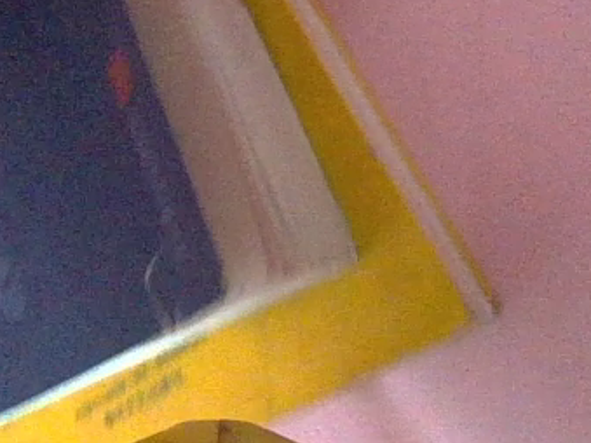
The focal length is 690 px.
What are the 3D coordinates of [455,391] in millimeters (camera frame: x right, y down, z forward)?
(26, 28, 119)

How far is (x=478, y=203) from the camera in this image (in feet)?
0.379

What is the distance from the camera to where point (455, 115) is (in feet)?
0.383

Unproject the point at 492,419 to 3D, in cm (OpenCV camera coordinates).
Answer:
(3.2, 3.2, 11.6)

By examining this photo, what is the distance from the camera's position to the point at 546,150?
0.111m

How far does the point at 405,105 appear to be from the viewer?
0.120 metres

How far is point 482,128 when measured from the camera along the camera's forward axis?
11.5 centimetres

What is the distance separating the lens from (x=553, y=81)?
0.360 feet

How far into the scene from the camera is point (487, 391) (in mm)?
116

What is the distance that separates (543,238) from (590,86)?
0.024m

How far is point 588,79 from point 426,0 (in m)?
0.029

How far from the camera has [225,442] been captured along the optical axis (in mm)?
84

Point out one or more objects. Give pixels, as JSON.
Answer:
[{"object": "yellow book", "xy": [353, 265]}]
